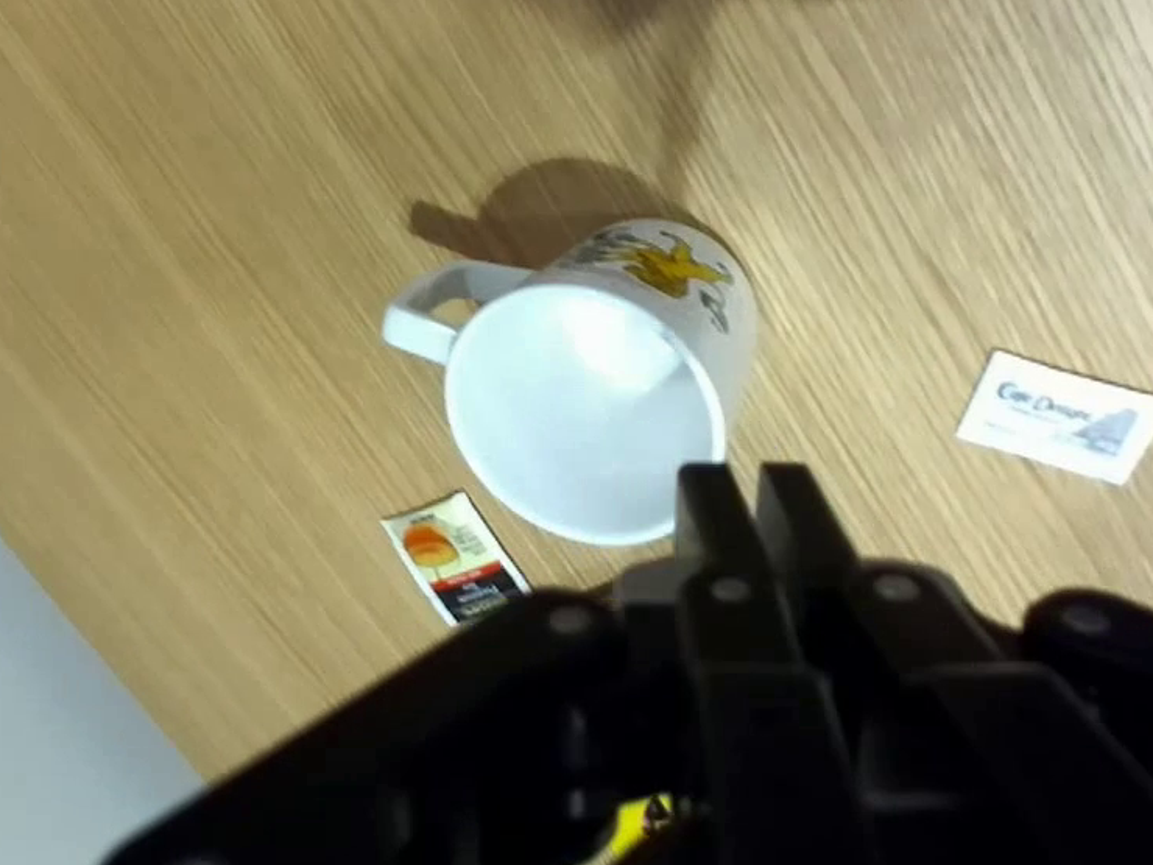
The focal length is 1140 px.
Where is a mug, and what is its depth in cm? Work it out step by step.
Location: (589, 429)
Edges: (450, 428), (753, 353)
Size in the image = √((753 − 450)² + (428 − 353)²) = 312 px
Physical size ≈ 10.2 cm
Depth = focal length × physical size / size in the image = 1140 × 10.2 / 312 = 37.3 cm
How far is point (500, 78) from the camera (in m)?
0.411
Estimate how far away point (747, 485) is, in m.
0.440
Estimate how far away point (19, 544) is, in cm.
66.9
